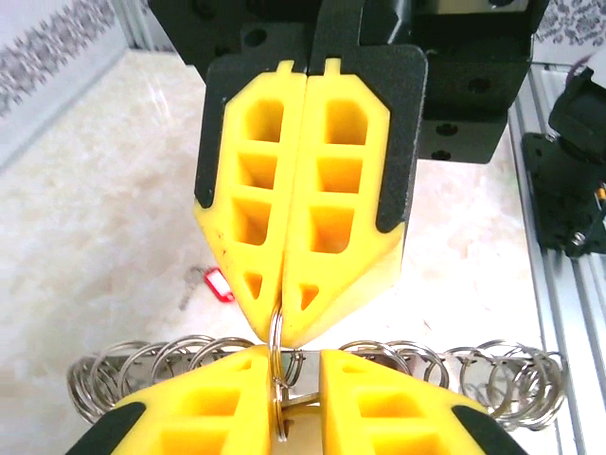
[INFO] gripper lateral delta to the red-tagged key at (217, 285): Left: 8.8 cm.
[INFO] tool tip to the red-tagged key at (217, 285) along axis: 26.5 cm.
